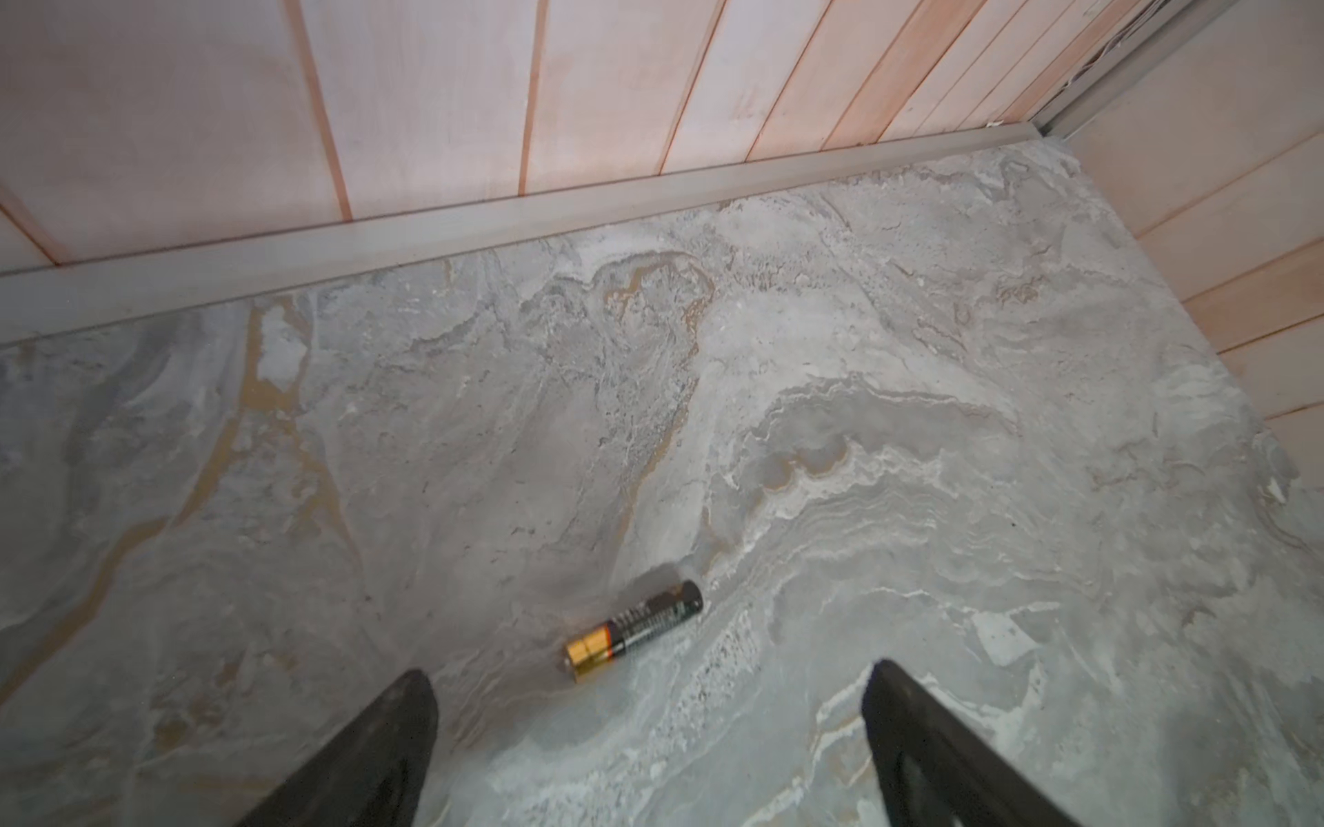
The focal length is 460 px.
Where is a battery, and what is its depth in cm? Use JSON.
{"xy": [678, 604], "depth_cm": 14.4}
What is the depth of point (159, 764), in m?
0.097
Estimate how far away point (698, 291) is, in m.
0.195
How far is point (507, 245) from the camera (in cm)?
16.8
